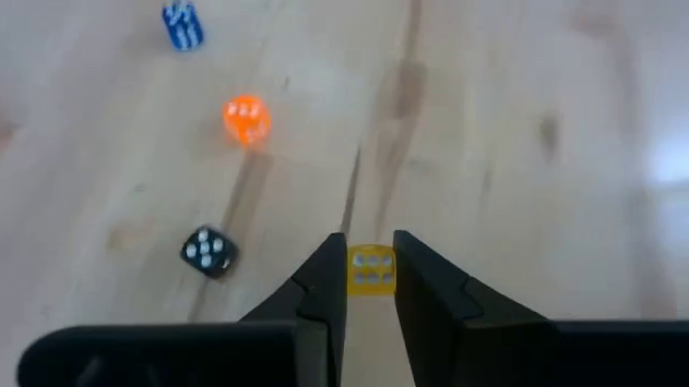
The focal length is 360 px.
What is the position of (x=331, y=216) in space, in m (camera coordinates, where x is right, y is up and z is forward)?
(-0.005, -0.009, 0.138)

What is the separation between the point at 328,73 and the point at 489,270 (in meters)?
0.108

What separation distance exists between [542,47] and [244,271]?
0.181 m

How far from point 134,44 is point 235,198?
88mm

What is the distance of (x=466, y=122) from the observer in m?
0.161

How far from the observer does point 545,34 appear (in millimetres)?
187

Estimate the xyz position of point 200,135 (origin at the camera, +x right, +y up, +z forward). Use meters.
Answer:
(-0.059, 0.023, 0.144)

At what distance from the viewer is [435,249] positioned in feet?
0.453

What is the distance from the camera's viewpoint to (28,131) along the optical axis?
136mm

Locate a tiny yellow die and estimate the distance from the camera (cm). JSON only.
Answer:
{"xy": [373, 268], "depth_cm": 10.4}

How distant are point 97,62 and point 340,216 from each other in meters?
0.124

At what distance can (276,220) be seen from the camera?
0.135 meters

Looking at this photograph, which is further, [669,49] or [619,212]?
[669,49]

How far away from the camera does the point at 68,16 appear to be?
157mm

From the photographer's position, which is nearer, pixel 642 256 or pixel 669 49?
pixel 642 256

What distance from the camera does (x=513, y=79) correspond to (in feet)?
0.569

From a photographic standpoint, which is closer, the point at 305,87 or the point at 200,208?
the point at 200,208

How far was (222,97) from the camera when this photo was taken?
15.1 cm
